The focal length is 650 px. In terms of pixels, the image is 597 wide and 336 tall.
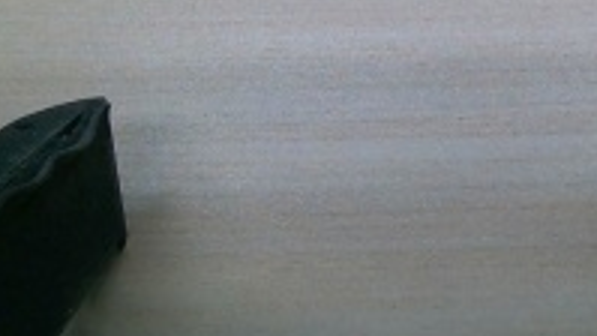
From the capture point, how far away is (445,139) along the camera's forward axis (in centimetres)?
10.3

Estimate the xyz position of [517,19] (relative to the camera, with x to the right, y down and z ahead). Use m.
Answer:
(0.038, -0.026, 0.108)

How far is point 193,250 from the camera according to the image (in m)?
0.10

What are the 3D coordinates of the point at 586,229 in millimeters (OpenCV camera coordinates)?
(44, 9, 95)

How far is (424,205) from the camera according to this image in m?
0.10

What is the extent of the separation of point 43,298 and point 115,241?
25mm

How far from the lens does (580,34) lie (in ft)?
0.35

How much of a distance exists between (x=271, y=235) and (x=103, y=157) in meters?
0.03

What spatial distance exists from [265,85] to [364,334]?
43 mm

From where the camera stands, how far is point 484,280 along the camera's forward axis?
3.76 inches

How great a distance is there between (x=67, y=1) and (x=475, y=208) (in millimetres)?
82

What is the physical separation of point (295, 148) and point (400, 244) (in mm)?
23

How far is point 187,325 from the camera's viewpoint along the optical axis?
0.329 ft

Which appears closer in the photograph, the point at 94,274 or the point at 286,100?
the point at 94,274

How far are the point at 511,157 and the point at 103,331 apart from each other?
2.62 inches

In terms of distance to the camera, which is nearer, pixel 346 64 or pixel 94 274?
pixel 94 274

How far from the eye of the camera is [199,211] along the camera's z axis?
10.6 centimetres

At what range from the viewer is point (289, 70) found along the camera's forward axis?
111 mm

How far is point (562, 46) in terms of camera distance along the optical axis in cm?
10.5

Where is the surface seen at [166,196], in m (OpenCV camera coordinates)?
(-0.020, 0.004, 0.107)
